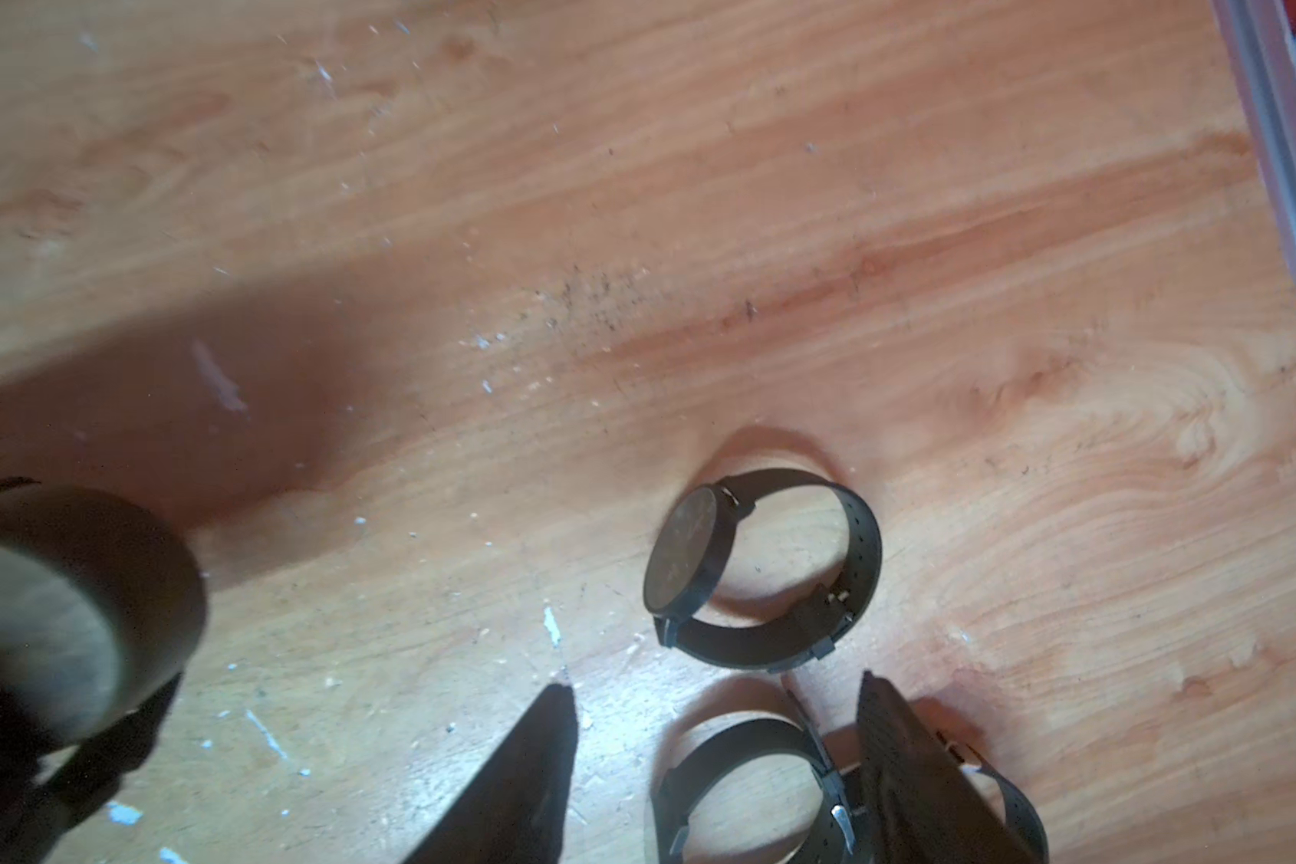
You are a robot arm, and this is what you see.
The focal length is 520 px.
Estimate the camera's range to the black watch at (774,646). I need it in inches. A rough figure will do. Close to 7 inches.
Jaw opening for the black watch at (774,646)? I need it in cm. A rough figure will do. It measures about 7 centimeters.
